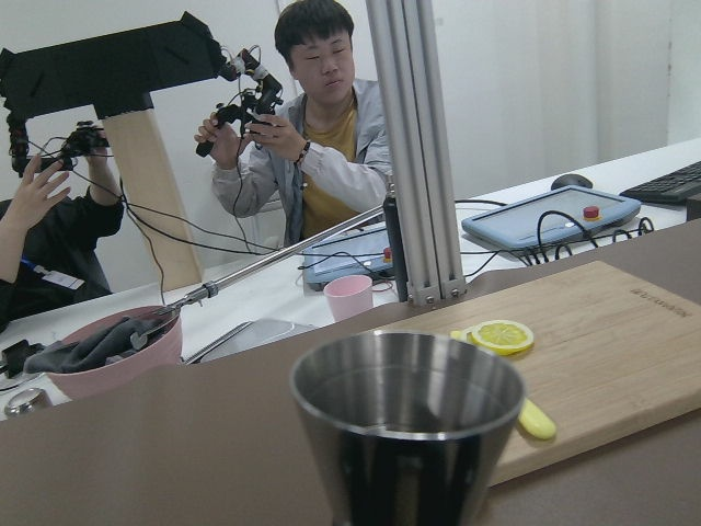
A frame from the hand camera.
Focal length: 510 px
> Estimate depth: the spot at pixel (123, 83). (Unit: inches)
Close to 40.4 inches.
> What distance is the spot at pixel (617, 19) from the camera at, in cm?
It's about 214.5 centimetres away.
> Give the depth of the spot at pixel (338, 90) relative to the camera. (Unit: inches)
The spot at pixel (338, 90) sits about 51.6 inches away.
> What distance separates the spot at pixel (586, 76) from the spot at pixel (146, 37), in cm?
About 201.0 centimetres.
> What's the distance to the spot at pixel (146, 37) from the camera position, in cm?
It's about 100.8 centimetres away.
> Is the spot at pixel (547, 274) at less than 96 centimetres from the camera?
Yes
